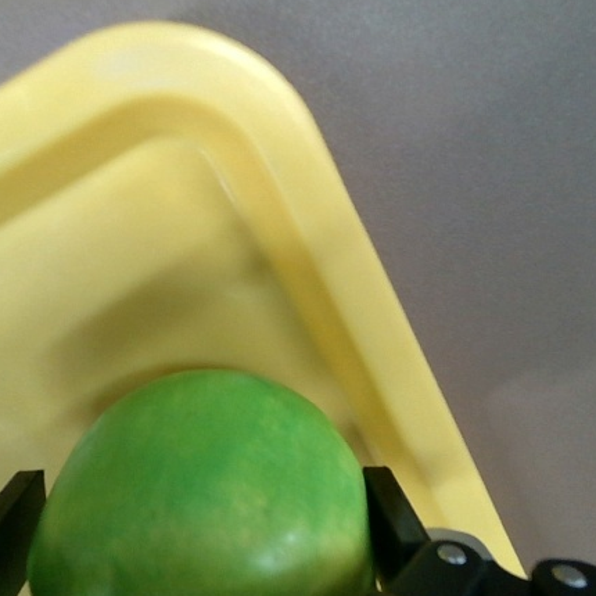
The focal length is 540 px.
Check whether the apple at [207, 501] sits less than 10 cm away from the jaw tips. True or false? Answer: True.
